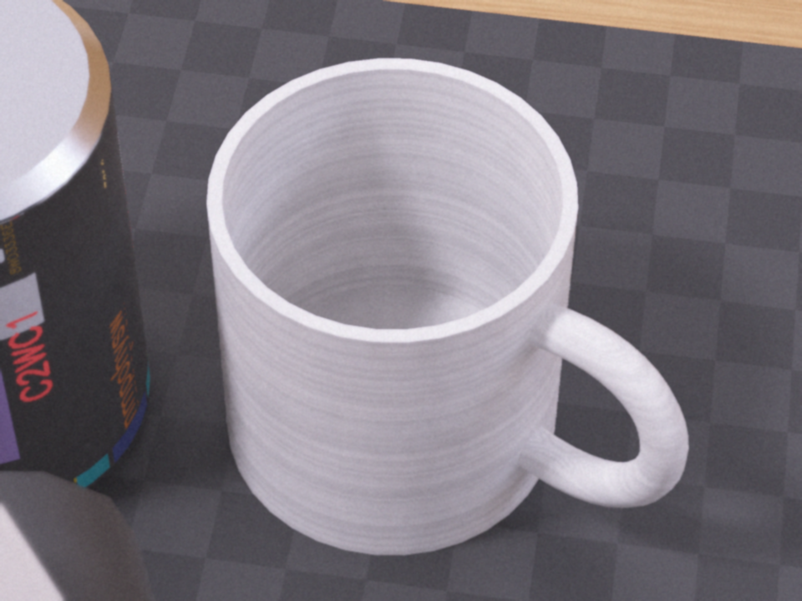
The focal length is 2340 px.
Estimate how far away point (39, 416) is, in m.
0.50
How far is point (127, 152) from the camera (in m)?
0.60
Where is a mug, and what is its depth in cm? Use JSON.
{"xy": [408, 248], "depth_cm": 56.0}
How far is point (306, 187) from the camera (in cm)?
53.4
